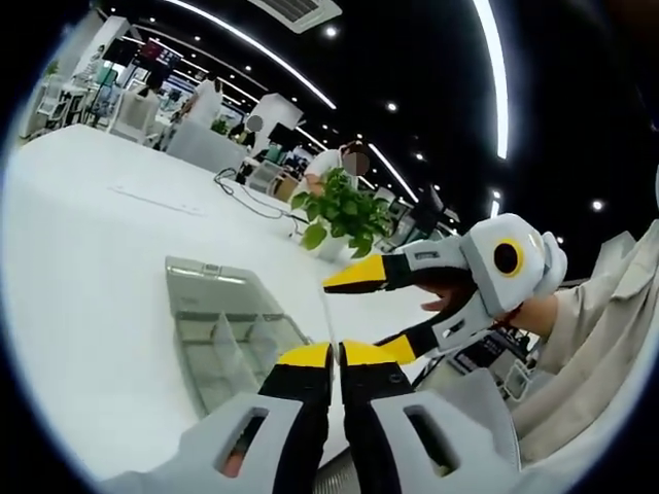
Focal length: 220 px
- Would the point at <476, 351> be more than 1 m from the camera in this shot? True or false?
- true
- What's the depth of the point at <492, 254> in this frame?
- About 13.4 cm from the camera.
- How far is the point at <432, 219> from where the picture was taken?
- Around 205.9 cm.
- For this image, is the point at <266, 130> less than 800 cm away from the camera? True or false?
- true
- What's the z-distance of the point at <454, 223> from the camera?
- Looks like 537.4 cm.
